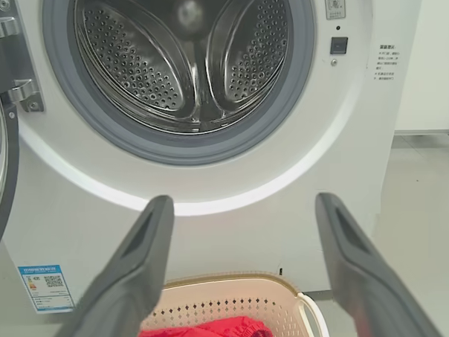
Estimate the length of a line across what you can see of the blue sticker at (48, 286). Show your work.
Real size ≈ 6.6 cm
Edges: (29, 294), (65, 280)
Apparent size = √((65 - 29)² + (294 - 280)²) = 39 px
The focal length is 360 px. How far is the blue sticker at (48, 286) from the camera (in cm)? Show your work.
Depth = focal length · real size / apparent size = 360 · 6.6 / 39 = 60.9 cm
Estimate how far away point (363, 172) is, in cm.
55.9
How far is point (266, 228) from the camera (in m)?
0.611
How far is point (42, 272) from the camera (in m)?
0.574
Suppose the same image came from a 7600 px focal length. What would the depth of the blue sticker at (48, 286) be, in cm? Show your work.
Depth = focal length · real size / apparent size = 7600 · 6.6 / 39 = 1286.2 cm
